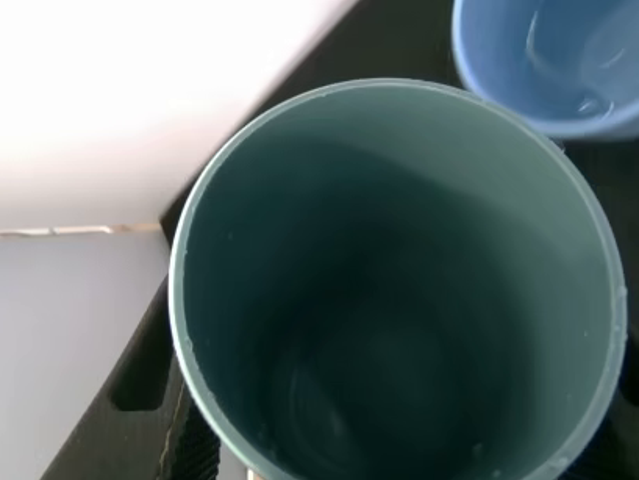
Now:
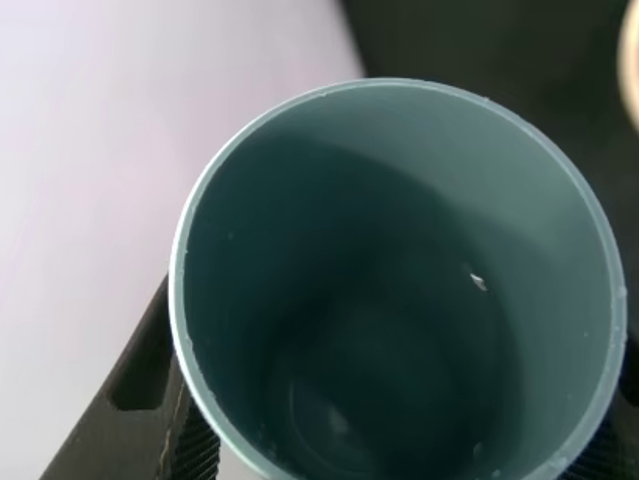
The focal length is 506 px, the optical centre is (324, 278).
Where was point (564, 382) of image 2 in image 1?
on the gripper
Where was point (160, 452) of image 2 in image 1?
on the gripper
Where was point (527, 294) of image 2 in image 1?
on the gripper
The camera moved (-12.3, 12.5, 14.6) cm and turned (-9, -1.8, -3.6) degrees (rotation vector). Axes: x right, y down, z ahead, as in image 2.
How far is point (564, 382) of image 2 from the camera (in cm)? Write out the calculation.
Same point in image 1: it moves with the camera, so can't triangulate
Depth ≈ 8.3 cm
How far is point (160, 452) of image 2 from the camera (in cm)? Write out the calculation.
Same point in image 1: it moves with the camera, so can't triangulate
Depth ≈ 7.3 cm
